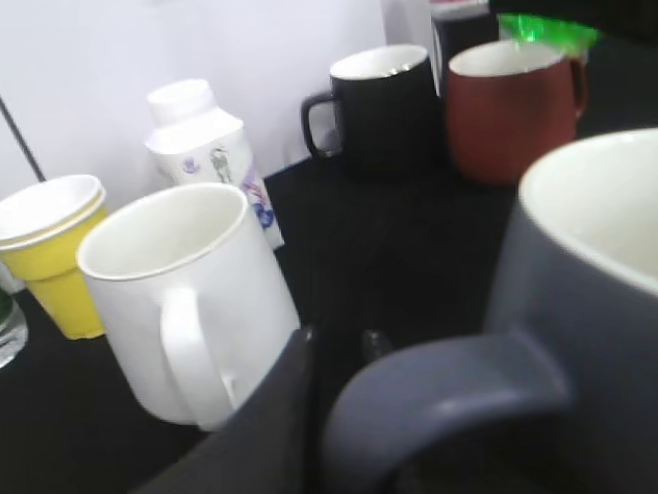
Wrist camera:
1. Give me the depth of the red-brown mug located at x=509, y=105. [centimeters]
Roughly 33.5 centimeters from the viewpoint.
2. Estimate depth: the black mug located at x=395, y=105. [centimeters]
Maybe 38.7 centimeters.
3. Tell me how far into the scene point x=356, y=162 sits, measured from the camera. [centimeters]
Around 42.1 centimeters.
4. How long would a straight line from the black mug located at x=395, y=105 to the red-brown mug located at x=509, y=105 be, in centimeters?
The distance is about 8.7 centimeters.
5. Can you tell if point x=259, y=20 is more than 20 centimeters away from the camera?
yes
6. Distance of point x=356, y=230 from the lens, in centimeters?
That's 35.8 centimeters.
